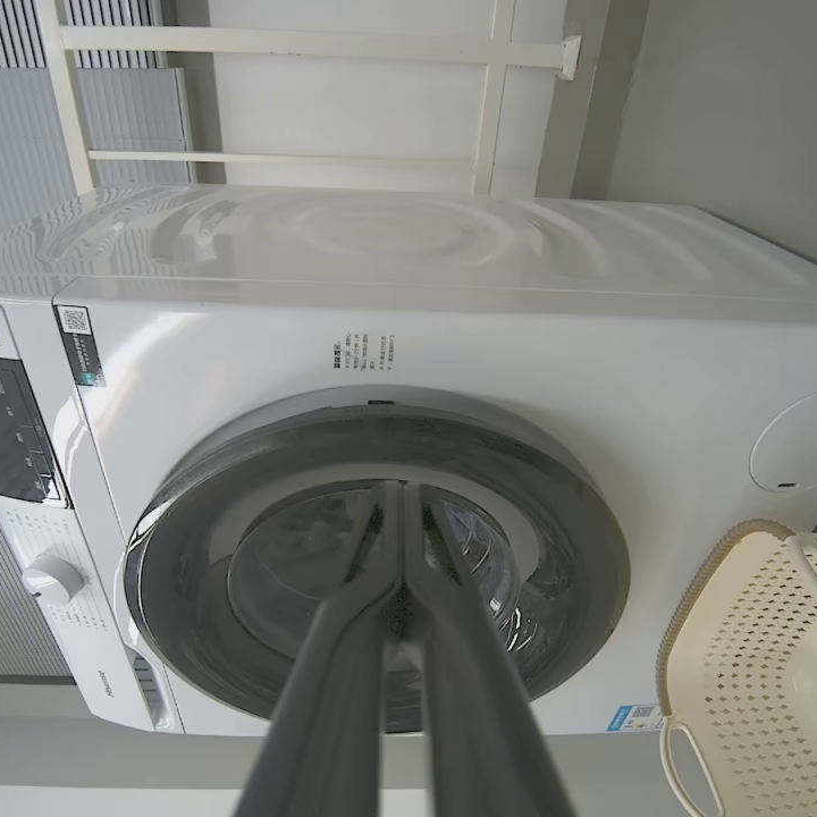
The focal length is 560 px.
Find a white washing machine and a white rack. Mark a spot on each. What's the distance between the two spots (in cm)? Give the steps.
White washing machine: at (222, 353), depth ≈ 40.6 cm
White rack: at (495, 52), depth ≈ 96.3 cm
Offset across the image ≈ 66.1 cm
Depth offset = 96.3 - 40.6 = 55.7 cm
Total distance = √(offset across the image² + depth offset²) = √(66.1² + 55.7²) = 86.4 cm
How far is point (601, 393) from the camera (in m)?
0.43
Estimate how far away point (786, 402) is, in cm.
43.6
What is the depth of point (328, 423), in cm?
39.3
